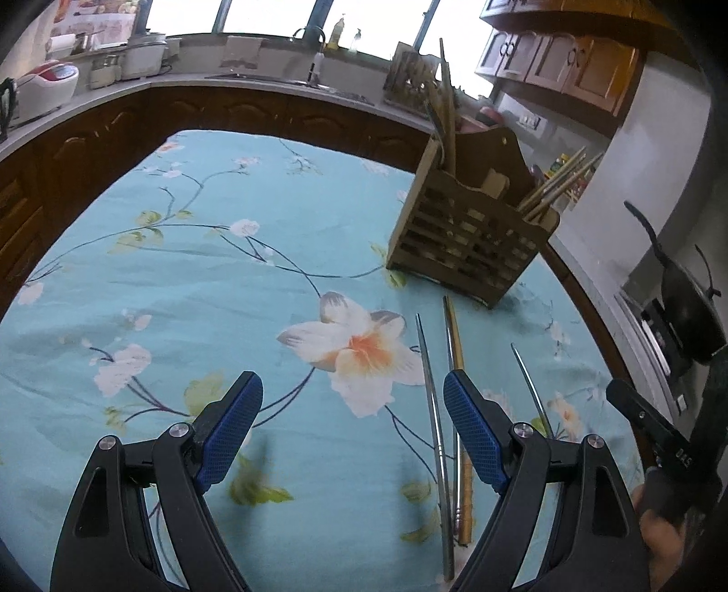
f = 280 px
- Find a thin steel chopstick. Give the pixel, then the depth in millimetres.
- <432, 410>, 189 millimeters
- Give the pixel coordinates of a brass-coloured chopstick.
- <455, 345>
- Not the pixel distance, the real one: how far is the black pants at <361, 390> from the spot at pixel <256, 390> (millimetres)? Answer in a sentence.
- The camera can't see the black pants from here.
- which one is more distant the spot at pixel <533, 445> or the spot at pixel <365, 431>
Answer in a sentence.
- That's the spot at pixel <365, 431>.
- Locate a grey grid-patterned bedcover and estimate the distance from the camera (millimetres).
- I don't see a grey grid-patterned bedcover.
